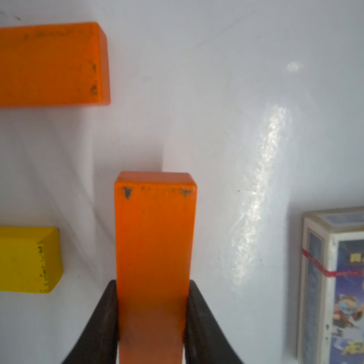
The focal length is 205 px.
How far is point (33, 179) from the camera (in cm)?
10.9
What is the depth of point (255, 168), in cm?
10.0
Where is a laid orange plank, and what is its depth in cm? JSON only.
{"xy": [2, 66], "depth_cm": 8.4}
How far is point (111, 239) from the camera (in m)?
0.11
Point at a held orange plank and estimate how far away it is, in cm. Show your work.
Location: (155, 239)
Edge pixels: (116, 267), (189, 267)
Size in the image = 189 - 116 = 73 px
Real size: about 2.7 cm
Depth = focal length * real size / size in the image = 205 * 2.7 / 73 = 7.6 cm
